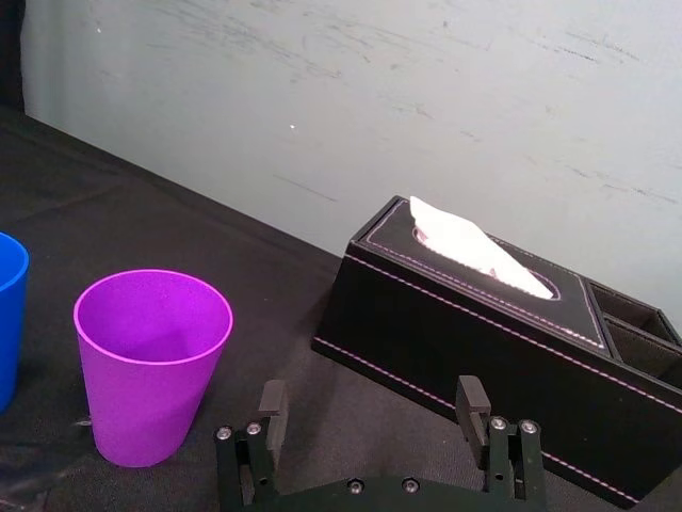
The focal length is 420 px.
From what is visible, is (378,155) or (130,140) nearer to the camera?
(378,155)

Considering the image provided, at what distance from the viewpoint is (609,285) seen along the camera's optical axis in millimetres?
612

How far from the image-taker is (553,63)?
52.9 centimetres

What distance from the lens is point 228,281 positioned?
0.35 metres

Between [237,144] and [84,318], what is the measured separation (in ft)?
1.97

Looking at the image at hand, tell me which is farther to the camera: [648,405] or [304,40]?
[304,40]

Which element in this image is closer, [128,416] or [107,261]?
[128,416]

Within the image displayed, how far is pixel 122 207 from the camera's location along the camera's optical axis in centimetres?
40.0

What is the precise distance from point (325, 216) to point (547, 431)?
51.4 centimetres

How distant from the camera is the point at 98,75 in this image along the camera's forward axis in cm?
76.9

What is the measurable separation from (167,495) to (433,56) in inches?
22.91

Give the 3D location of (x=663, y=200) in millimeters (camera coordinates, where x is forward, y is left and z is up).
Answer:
(545, -417, 82)

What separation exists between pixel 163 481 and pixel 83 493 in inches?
1.31

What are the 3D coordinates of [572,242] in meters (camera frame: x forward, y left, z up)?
(0.604, -0.329, 0.029)

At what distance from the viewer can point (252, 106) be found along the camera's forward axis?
0.69 meters

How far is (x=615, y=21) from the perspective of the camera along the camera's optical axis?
0.49m

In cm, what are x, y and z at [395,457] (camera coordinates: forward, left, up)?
(25.6, -3.1, -11.9)

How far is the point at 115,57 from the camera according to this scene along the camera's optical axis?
2.435 ft

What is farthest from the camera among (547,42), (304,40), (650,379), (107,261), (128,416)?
(304,40)

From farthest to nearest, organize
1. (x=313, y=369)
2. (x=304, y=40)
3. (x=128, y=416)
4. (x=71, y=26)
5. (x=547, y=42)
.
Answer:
(x=71, y=26) > (x=304, y=40) > (x=547, y=42) > (x=313, y=369) > (x=128, y=416)

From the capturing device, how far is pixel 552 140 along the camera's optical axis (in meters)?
0.56

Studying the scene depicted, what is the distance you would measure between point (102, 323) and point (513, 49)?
0.56m

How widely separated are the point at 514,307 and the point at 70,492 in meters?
0.25
